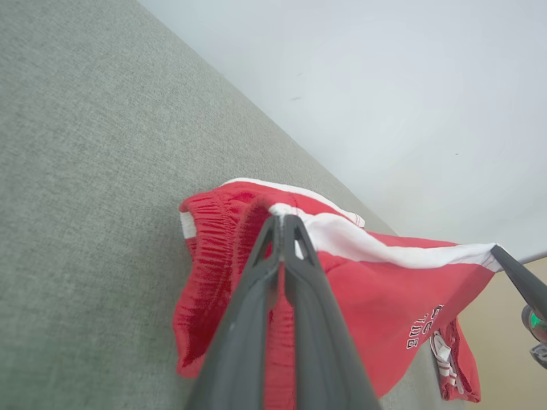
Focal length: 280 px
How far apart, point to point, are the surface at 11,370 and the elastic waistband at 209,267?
8 cm.

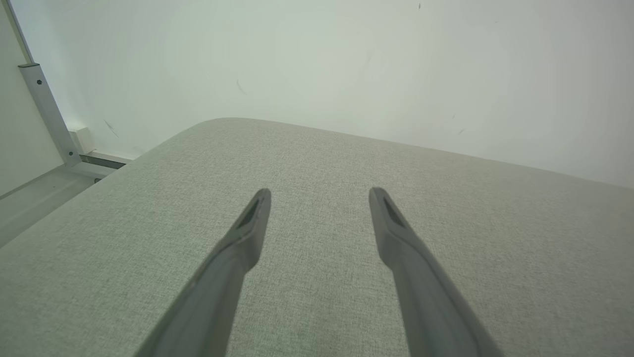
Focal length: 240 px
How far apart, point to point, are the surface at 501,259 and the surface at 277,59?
60 cm.

